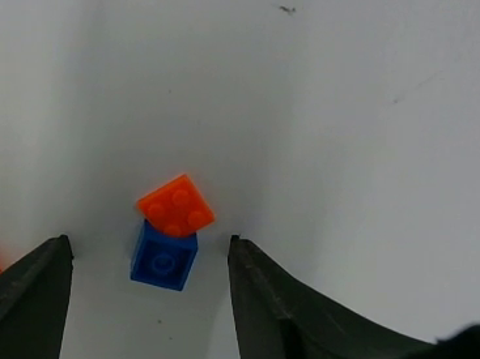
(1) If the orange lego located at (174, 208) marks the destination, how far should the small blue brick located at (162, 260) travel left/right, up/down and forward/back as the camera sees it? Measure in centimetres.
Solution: 0.3cm right, 1.5cm up, 0.4cm back
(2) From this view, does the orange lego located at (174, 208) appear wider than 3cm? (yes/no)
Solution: no
